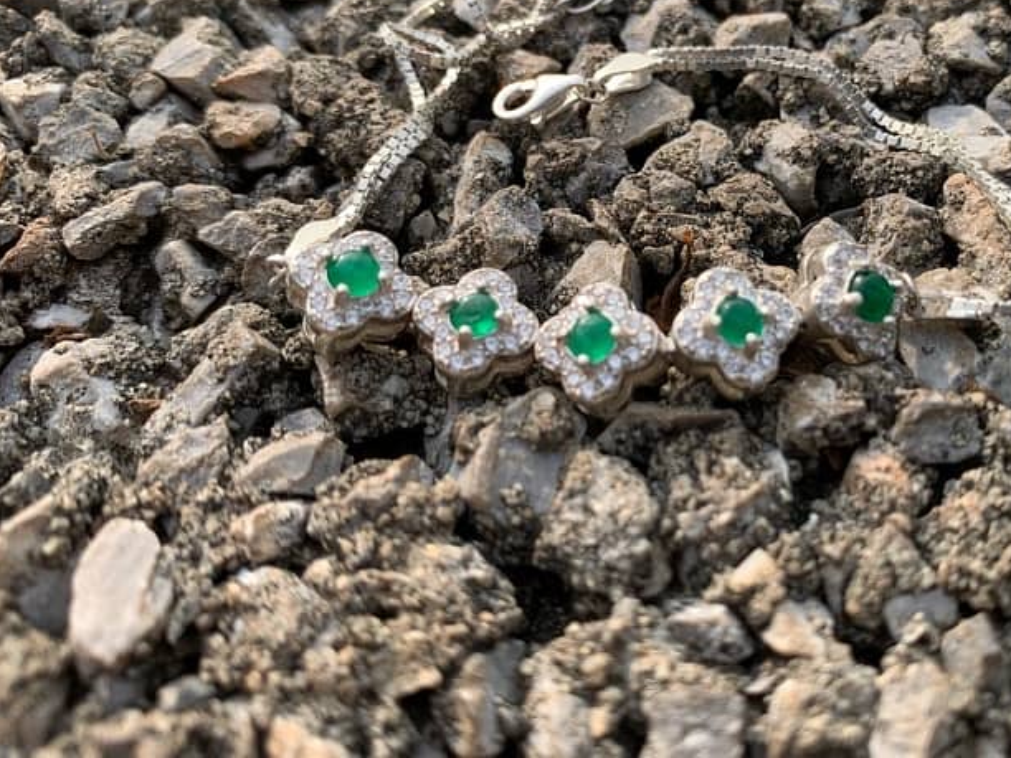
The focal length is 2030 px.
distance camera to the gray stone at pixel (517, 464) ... 140 millimetres
